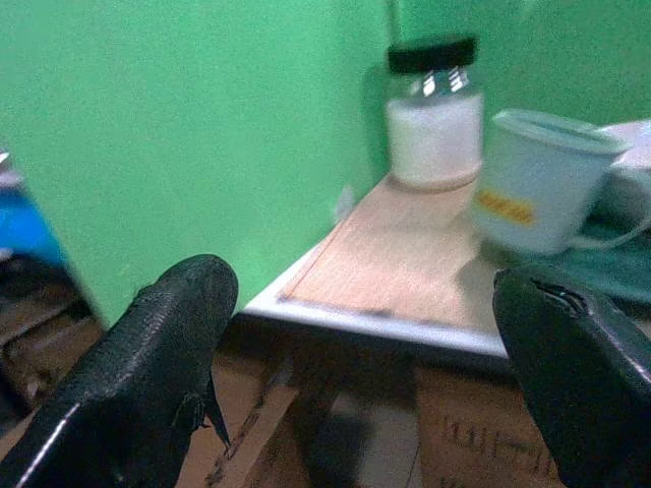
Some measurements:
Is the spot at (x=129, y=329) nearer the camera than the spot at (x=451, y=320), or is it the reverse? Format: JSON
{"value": "spot at (x=129, y=329)"}

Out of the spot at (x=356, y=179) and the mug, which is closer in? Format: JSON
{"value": "mug"}

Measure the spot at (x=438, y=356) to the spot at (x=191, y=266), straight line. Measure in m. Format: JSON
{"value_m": 0.225}

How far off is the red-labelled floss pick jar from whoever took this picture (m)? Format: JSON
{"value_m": null}

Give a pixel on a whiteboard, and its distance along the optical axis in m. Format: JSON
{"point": null, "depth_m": null}

